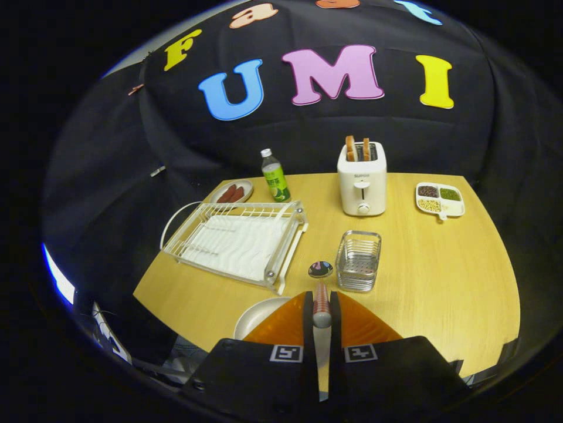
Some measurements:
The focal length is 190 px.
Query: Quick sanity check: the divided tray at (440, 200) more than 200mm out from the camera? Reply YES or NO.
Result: YES
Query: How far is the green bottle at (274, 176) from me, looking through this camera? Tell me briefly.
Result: It's roughly 578mm from the lens.
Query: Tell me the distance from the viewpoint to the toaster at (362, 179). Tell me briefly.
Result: Somewhere near 414mm.
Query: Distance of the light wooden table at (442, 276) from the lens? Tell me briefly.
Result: About 260mm from the camera.
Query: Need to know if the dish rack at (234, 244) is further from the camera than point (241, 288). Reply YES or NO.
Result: YES
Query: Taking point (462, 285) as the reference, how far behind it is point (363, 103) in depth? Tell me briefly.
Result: My estimate is 335mm.
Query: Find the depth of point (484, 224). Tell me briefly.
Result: The camera is 291mm from point (484, 224).
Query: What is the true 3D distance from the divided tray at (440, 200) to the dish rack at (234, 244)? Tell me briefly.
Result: roughly 616mm
